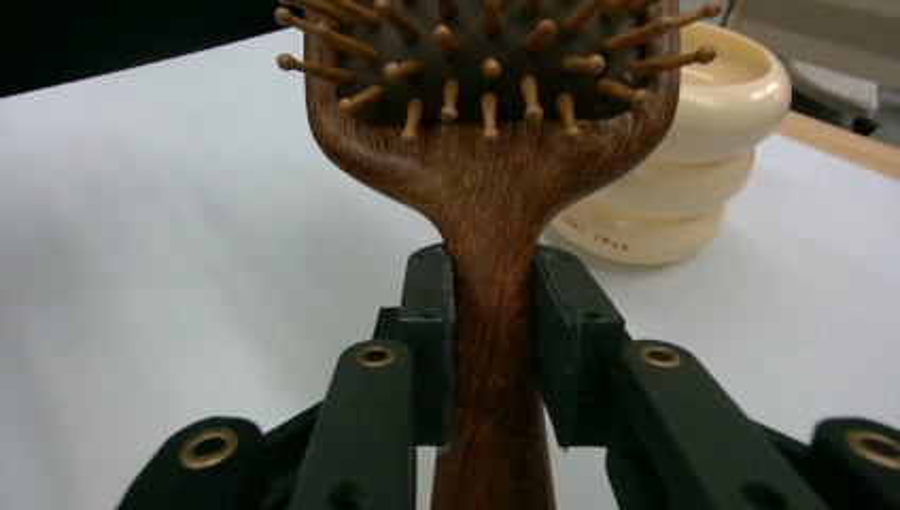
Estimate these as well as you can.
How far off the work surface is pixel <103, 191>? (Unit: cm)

0.0

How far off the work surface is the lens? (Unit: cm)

18.2

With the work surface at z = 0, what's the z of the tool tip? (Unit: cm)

9.8

